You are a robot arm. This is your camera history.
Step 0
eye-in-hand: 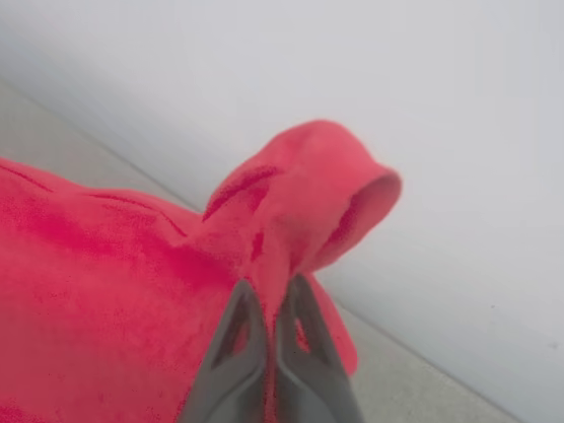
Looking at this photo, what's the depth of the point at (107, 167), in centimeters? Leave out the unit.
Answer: 38.9
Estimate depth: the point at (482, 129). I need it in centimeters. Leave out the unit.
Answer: 39.1
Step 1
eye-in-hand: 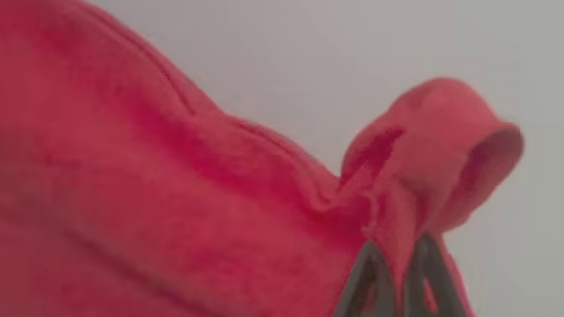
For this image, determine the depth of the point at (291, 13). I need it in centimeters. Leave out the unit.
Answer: 30.0
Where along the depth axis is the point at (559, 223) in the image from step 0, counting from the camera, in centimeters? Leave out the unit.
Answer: 41.0
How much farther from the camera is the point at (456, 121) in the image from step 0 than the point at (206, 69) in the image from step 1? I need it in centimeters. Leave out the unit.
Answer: 5.7
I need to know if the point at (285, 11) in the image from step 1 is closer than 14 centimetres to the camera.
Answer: No.
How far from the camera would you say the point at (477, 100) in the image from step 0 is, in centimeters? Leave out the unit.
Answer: 37.6
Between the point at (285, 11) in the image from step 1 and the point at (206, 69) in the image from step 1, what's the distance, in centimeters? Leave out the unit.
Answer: 6.8
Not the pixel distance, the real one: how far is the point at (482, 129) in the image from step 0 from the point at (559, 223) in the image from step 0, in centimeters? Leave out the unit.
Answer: 10.1
